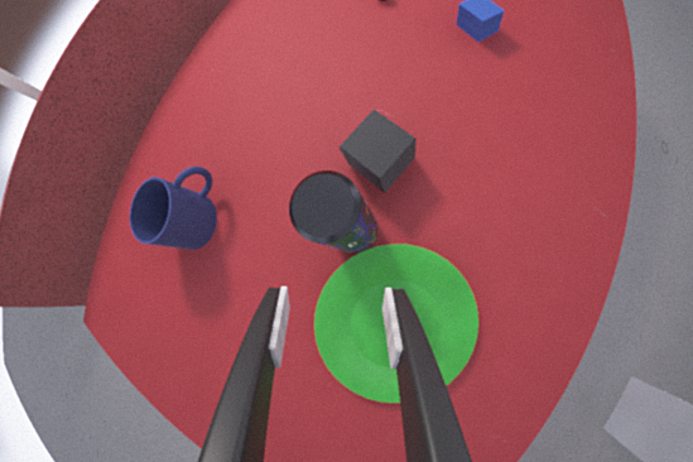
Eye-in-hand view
How much further along its pointing direction must the tool tip go to reach the level of the block at (479, 17)?
A: 147 millimetres
B: 313 millimetres
B
How much further along its pointing direction must the tool tip go to reach the level of the mug at (183, 216)?
A: 119 millimetres
B: 73 millimetres
C: 194 millimetres
C
How much further along its pointing direction must the tool tip go to reach the level of the block at (379, 150)?
A: 118 millimetres
B: 201 millimetres
C: 343 millimetres
B
How much further along its pointing direction must the tool tip go to reach the level of the plate at (362, 323)?
A: 1249 millimetres
B: 132 millimetres
C: 279 millimetres
D: 590 millimetres
B
How much further along its pointing direction must the tool tip go to reach the level of the can at (332, 212)?
A: 99 millimetres
B: 198 millimetres
C: 395 millimetres
A
How much further along its pointing direction must the tool tip go to reach the level of the spot at pixel (200, 369)?
A: 505 millimetres
B: 117 millimetres
C: 243 millimetres
B
How far from the tips of my gripper is the spot at pixel (246, 316)?
A: 282 millimetres
B: 183 millimetres
C: 434 millimetres
A
Tell me the horizontal and vertical moves to align the end effector with the block at (479, 17).
A: left: 186 millimetres and down: 160 millimetres
B: right: 186 millimetres and up: 160 millimetres
C: right: 186 millimetres and down: 160 millimetres
D: left: 186 millimetres and up: 160 millimetres
B
